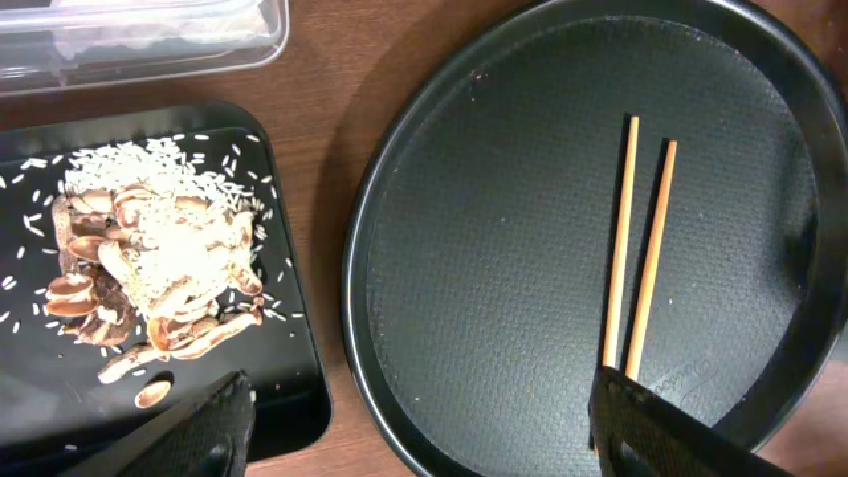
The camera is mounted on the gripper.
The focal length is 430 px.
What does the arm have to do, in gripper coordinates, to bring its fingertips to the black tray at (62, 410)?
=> 20.7 centimeters to the left, 12.3 centimeters down and 10.5 centimeters forward
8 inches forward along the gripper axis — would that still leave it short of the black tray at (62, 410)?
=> no
